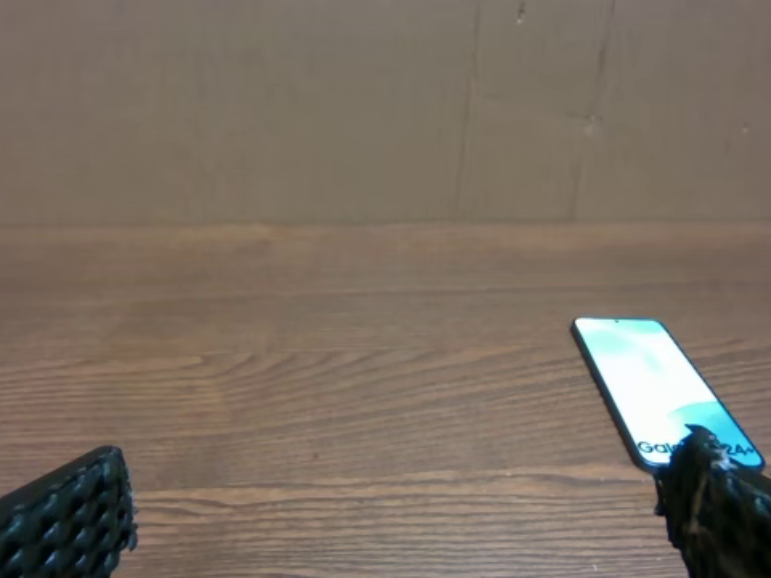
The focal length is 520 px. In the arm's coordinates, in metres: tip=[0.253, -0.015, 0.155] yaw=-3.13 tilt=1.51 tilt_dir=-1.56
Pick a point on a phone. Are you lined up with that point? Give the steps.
Phone: pixel (657, 392)
Going straight down, the gripper lands: below the image
Gap right in the image ≈ 0.195 m
Gap up in the image ≈ 0.213 m
Image right, in the arm's axes = (cos(yaw), sin(yaw)) = (cos(-3.13), sin(-3.13)) = (-1.000, -0.012)
Image up, in the arm's axes = (-sin(yaw), cos(yaw)) = (0.012, -1.000)
Move = gap right × image right + gap up × image up = 0.195 × (-1.000, -0.012) + 0.213 × (0.012, -1.000) = (-0.192, -0.215) m
Target = tip + move = (0.253, -0.015) + (-0.192, -0.215) = (0.061, -0.230) m
Distance to move = √((-0.192)² + (-0.215)²) = 0.288 m
Lined up (within 0.02 m)? 0.288 ≥ 0.02, so no
